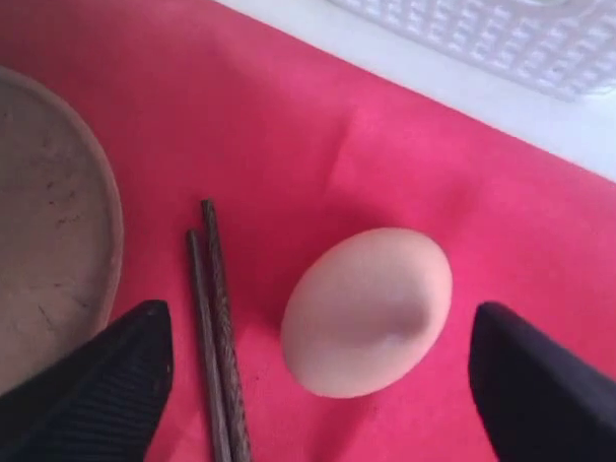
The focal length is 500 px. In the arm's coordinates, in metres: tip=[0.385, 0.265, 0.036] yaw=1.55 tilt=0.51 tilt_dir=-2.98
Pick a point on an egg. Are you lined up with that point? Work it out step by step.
Egg: pixel (367, 310)
Going straight down, the gripper lands at: (323, 322)
Error right in the picture ≈ 0.013 m
Error up in the picture ≈ 0.003 m
Picture right, in the arm's axes = (cos(yaw), sin(yaw)) = (cos(1.55), sin(1.55)) = (0.021, 1.000)
Picture up, in the arm's axes = (-sin(yaw), cos(yaw)) = (-1.000, 0.021)
Move = error right × picture right + error up × picture up = 0.013 × (0.021, 1.000) + 0.003 × (-1.000, 0.021) = (-0.003, 0.013) m
Goal = tip + move = (0.385, 0.265) + (-0.003, 0.013) = (0.382, 0.278) m
Length of the move = √((-0.003)² + 0.013²) = 0.013 m
Lined up (within 0.02 m)? 0.013 < 0.02, so yes
